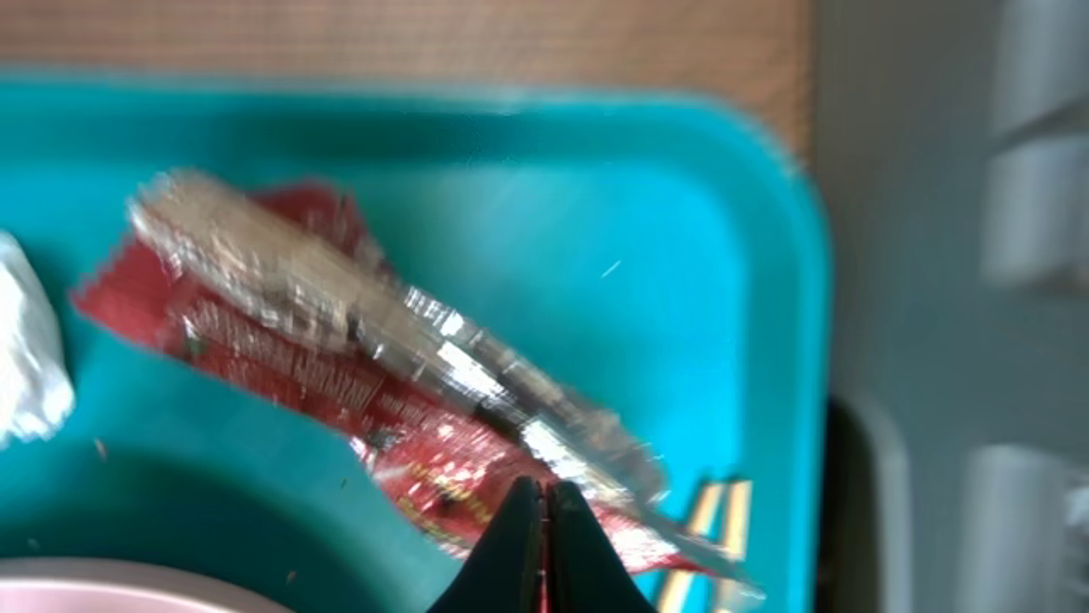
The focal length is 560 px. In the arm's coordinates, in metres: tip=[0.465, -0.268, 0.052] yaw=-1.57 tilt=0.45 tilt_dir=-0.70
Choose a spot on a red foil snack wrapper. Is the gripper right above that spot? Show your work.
Red foil snack wrapper: pixel (444, 465)
Going straight down, the gripper lands at: (512, 460)
Offset right in the picture ≈ -0.014 m
Offset up in the picture ≈ -0.001 m
Picture right, in the arm's axes = (cos(yaw), sin(yaw)) = (cos(-1.57), sin(-1.57)) = (0.001, -1.000)
Picture up, in the arm's axes = (-sin(yaw), cos(yaw)) = (1.000, 0.001)
Move = offset right × picture right + offset up × picture up = -0.014 × (0.001, -1.000) + (-0.001) × (1.000, 0.001) = (-0.001, 0.014) m
New position = tip + move = (0.465, -0.268) + (-0.001, 0.014) = (0.464, -0.254) m
Length of the move = √((-0.001)² + 0.014²) = 0.014 m
Lined up (within 0.02 m)? 0.014 < 0.02, so yes
